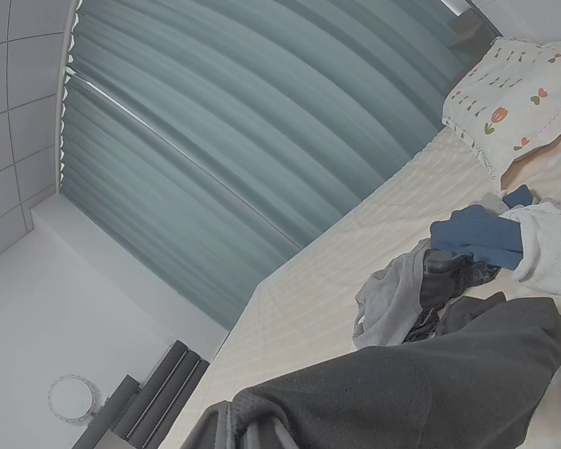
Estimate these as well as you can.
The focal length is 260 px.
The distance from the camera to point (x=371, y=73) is 1.315 m.
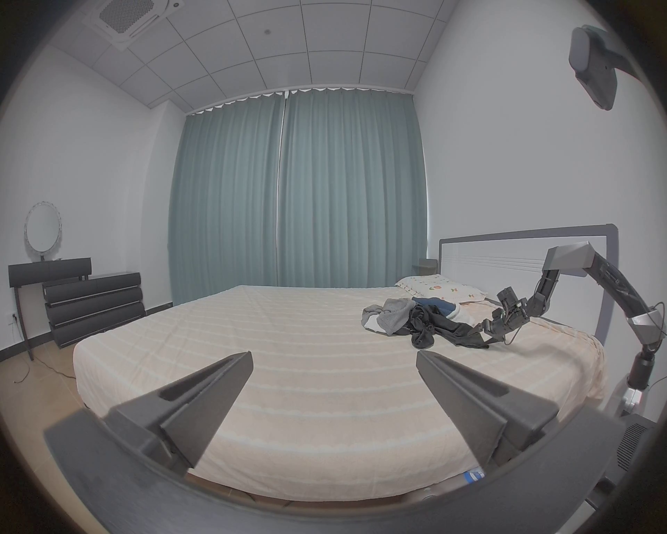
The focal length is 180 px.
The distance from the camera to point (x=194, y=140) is 1.836 m.
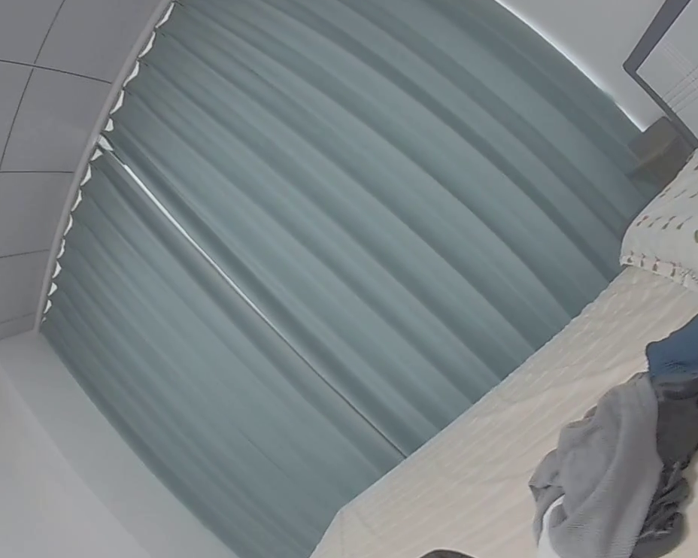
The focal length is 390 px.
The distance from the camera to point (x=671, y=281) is 0.698 m.
